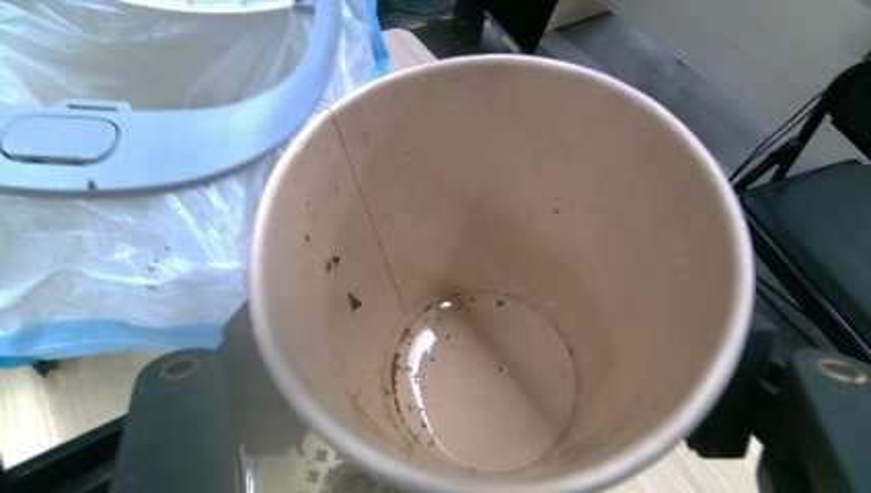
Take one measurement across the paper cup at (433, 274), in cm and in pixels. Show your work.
Real span ≈ 7.4 cm
Endpoints: (251, 274), (750, 274)
Span in the image = 750 - 251 = 499 px
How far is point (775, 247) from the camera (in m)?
0.818
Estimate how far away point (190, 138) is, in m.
0.178
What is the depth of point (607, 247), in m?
0.103
